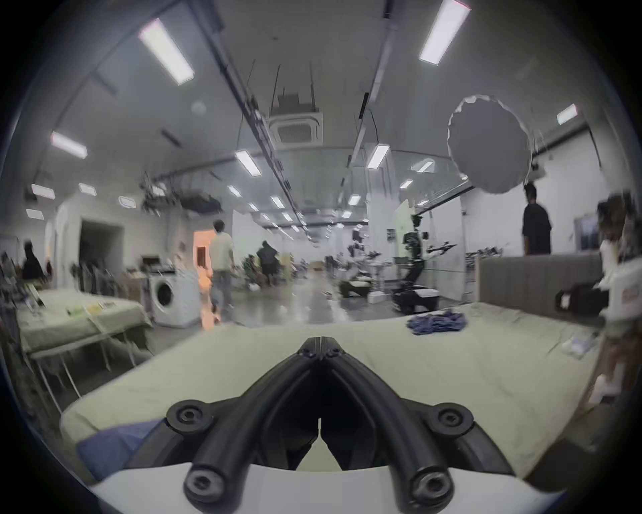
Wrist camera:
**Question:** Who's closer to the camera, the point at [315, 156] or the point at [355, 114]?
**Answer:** the point at [355, 114]

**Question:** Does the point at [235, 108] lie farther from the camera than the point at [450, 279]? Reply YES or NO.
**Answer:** YES

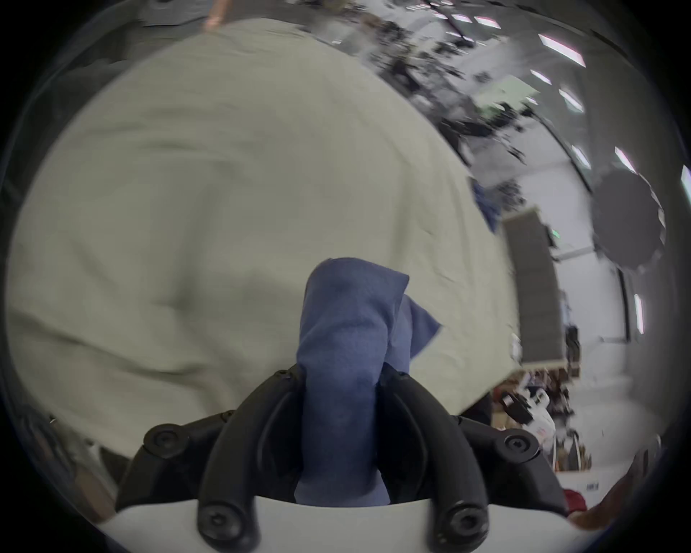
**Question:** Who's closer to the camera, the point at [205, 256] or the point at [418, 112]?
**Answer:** the point at [205, 256]

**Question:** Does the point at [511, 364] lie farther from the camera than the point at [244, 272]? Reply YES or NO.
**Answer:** YES

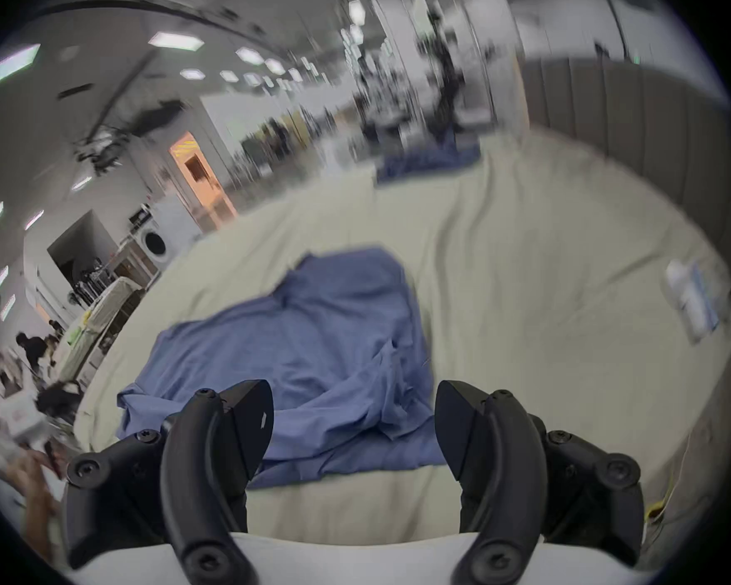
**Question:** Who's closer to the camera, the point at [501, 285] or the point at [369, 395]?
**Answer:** the point at [369, 395]

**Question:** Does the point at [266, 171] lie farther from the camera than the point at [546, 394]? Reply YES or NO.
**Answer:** YES

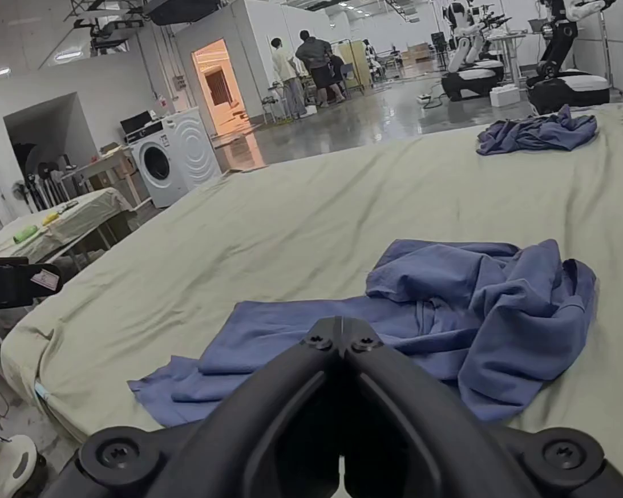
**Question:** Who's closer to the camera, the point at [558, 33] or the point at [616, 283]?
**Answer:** the point at [616, 283]

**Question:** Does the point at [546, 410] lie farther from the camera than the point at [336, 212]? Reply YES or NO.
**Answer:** NO

